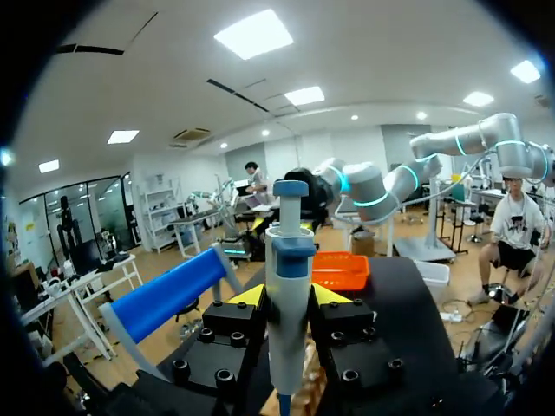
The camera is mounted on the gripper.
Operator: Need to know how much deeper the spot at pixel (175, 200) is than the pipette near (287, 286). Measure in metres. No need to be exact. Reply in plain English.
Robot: 4.3 m behind.
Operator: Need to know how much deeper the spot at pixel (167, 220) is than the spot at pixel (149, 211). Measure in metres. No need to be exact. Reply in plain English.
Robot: 0.6 m behind.
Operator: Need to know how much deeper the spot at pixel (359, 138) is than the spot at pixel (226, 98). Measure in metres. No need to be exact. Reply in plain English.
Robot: 2.3 m behind.
